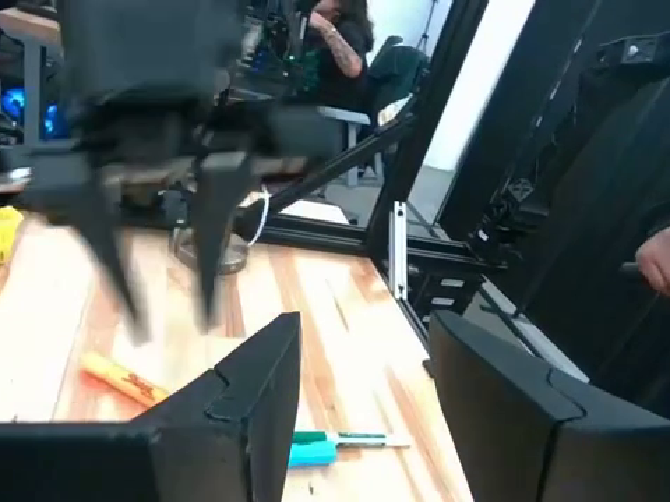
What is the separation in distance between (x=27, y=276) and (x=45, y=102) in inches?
67.31

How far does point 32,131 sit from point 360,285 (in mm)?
1729

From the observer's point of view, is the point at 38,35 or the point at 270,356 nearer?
the point at 270,356

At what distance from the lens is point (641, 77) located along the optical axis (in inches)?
23.77

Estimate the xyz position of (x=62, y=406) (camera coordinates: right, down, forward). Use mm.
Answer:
(-218, 125, 354)

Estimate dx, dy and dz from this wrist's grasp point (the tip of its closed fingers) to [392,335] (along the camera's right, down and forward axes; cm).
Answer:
(6.6, 8.9, 47.3)

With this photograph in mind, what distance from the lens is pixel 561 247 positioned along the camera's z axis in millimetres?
2438

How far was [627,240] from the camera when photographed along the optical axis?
2.097 meters

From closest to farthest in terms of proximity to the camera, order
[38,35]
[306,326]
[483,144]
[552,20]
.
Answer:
[306,326], [38,35], [552,20], [483,144]

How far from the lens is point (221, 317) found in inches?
20.02

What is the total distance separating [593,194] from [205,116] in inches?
97.60

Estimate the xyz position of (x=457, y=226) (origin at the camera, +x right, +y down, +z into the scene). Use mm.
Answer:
(865, -173, 3226)

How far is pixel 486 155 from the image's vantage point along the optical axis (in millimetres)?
3024

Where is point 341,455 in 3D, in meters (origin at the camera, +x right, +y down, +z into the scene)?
(0.005, 0.182, 0.400)

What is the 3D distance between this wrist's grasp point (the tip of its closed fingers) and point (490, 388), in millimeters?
38

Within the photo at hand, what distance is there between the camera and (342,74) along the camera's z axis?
219.2 cm

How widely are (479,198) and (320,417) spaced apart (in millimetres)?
2840

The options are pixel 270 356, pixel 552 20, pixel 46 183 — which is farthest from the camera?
pixel 552 20

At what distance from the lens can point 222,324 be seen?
0.500 metres

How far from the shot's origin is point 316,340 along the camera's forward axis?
0.526 metres

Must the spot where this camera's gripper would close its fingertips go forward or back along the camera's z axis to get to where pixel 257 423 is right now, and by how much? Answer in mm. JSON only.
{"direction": "back", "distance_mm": 45}

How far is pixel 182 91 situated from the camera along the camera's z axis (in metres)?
0.161

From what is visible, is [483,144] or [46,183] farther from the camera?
[483,144]

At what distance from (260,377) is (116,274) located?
0.502 feet

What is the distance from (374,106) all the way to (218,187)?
2.159 meters

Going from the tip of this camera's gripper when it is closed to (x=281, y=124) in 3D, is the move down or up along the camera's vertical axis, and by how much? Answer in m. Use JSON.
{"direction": "up", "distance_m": 0.081}

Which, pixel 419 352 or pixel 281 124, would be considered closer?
pixel 281 124
